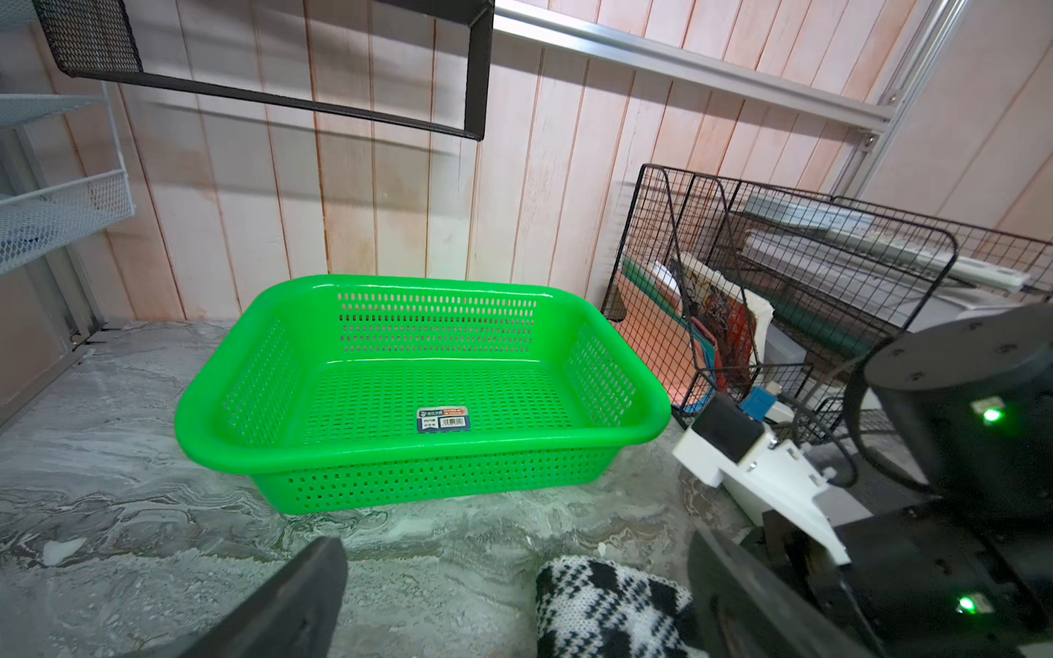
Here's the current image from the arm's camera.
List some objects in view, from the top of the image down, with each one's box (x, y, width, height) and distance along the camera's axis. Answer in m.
black wire basket: [601, 164, 452, 262]; 0.494 m
green plastic basket: [176, 275, 494, 239]; 0.403 m
black and white checkered cloth: [537, 557, 169, 101]; 0.229 m

